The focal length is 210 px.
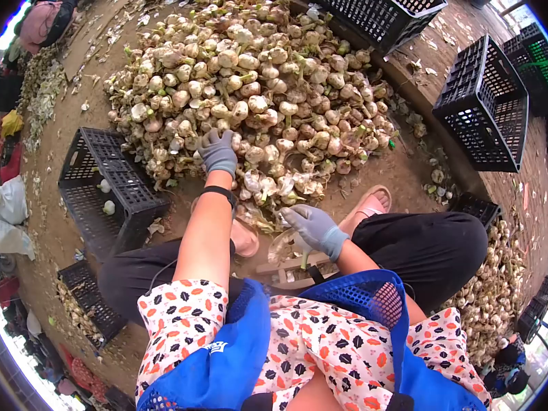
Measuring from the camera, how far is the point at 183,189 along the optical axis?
27.84 inches

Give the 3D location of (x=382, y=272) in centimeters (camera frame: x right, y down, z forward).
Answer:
(14.8, 9.1, 24.9)

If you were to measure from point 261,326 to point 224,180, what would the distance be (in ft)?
1.153

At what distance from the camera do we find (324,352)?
0.551ft

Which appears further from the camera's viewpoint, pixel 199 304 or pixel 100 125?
pixel 100 125

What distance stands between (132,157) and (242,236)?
54.3 cm

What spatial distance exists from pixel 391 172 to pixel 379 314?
1.836 ft

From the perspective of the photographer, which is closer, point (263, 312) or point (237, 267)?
point (263, 312)

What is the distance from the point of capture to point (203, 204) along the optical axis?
0.377 meters

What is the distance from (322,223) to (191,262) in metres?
0.225

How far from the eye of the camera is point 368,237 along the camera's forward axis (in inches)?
18.94

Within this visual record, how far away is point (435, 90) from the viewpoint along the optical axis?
490mm

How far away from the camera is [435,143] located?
63.0cm

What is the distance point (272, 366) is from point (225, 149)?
1.555 feet

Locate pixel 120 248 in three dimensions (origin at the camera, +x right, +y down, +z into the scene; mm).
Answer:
(-475, 132, 514)

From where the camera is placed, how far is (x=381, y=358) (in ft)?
0.479

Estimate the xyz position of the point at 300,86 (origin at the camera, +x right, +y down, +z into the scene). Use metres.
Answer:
(0.074, -0.335, 0.524)

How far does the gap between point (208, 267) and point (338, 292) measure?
0.199 meters

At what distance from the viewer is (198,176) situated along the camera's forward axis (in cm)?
68.7

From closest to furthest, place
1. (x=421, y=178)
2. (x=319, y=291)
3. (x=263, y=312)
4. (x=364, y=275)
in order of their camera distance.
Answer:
(x=263, y=312)
(x=364, y=275)
(x=319, y=291)
(x=421, y=178)

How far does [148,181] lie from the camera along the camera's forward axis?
69.2 centimetres

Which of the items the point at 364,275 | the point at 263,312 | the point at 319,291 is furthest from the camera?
the point at 319,291

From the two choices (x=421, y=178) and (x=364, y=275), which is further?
(x=421, y=178)
